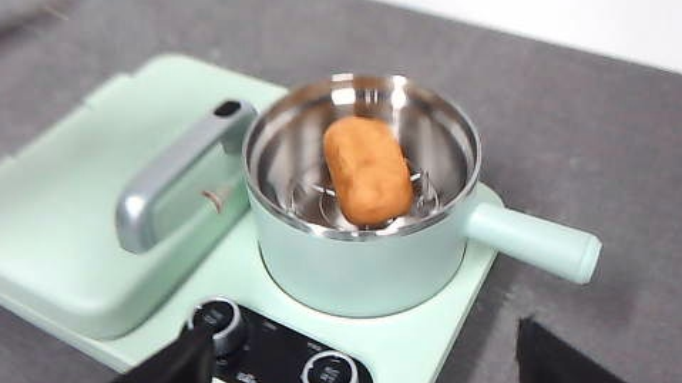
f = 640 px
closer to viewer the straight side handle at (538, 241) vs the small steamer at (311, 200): The straight side handle
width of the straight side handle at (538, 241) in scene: 2.9 cm
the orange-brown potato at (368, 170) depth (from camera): 40.6 cm
